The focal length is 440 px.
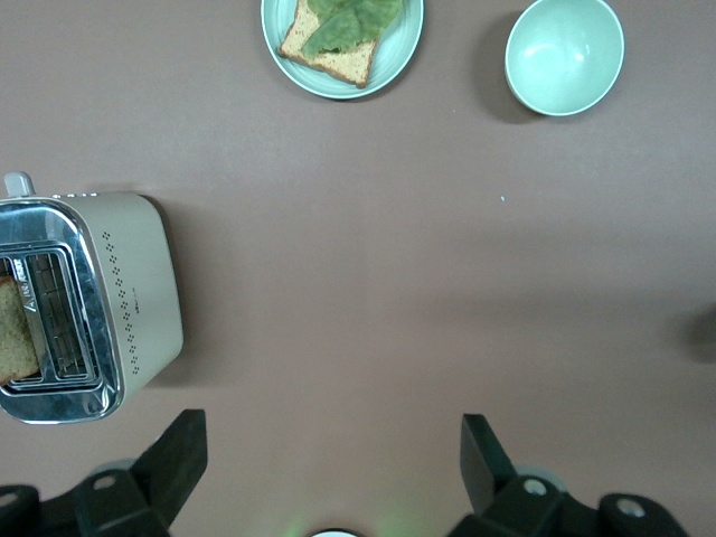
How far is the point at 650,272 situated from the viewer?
0.598 metres

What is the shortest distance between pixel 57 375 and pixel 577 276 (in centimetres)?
66.0

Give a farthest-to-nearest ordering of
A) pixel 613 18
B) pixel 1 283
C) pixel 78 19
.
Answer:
1. pixel 78 19
2. pixel 613 18
3. pixel 1 283

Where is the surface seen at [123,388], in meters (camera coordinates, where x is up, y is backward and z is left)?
(-0.130, -0.485, 0.268)

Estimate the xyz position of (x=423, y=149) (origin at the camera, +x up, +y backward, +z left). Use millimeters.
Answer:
(165, -576, -82)

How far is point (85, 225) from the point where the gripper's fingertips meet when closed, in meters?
0.409

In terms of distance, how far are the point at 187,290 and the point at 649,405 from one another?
70.2 cm

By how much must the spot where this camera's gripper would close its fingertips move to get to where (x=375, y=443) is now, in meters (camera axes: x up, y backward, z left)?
(-0.201, -0.504, -0.032)

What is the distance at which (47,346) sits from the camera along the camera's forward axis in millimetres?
467

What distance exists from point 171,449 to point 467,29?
1.915 feet

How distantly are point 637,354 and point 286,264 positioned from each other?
52.1 cm

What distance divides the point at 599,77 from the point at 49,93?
0.709 metres

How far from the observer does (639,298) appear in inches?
23.85

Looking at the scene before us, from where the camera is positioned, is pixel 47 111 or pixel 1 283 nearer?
pixel 1 283

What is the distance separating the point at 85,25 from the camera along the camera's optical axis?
55.9cm

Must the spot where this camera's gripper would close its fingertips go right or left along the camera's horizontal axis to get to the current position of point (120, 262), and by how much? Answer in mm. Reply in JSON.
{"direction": "left", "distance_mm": 263}

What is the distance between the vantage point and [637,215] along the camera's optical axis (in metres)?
0.583

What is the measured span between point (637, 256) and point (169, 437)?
64.3 centimetres

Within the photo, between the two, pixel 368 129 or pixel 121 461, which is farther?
pixel 121 461

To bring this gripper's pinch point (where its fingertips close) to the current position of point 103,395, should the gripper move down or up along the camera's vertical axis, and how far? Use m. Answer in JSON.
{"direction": "down", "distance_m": 0.075}

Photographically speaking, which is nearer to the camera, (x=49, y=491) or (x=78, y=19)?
(x=78, y=19)

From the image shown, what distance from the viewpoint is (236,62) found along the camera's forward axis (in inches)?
22.11

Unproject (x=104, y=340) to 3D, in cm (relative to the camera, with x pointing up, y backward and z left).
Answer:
(-7.2, -46.2, 27.6)

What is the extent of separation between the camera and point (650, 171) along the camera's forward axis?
571 millimetres

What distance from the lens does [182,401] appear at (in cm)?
66.5

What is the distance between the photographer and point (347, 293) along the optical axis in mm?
620

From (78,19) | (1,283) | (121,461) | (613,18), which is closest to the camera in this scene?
(1,283)
